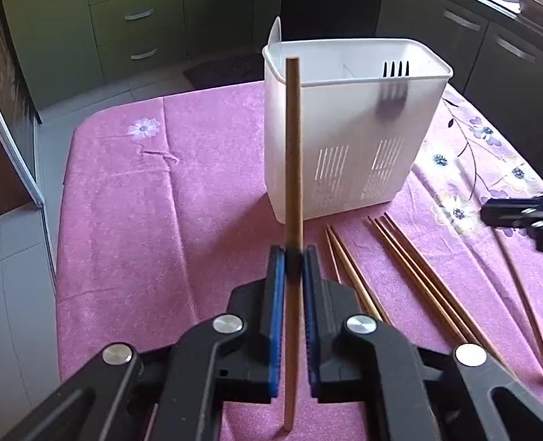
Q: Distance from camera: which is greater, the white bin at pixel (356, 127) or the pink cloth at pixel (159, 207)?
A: the pink cloth
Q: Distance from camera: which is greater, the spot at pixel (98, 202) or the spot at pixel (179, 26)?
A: the spot at pixel (179, 26)
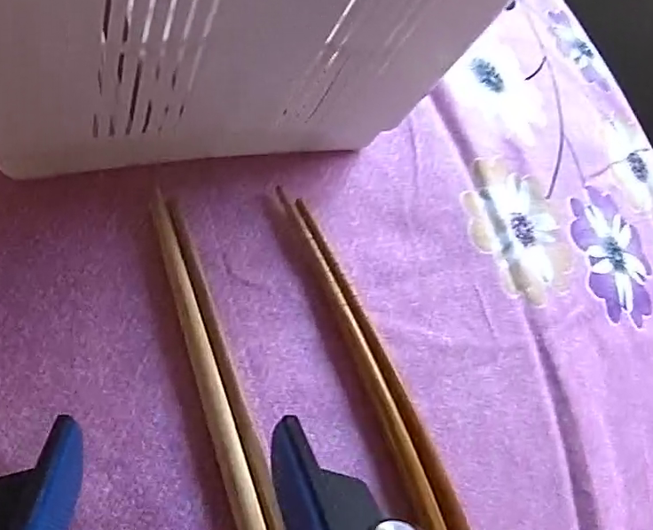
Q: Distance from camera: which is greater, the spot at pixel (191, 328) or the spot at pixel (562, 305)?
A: the spot at pixel (562, 305)
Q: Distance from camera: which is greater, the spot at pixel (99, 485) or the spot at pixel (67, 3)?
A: the spot at pixel (99, 485)
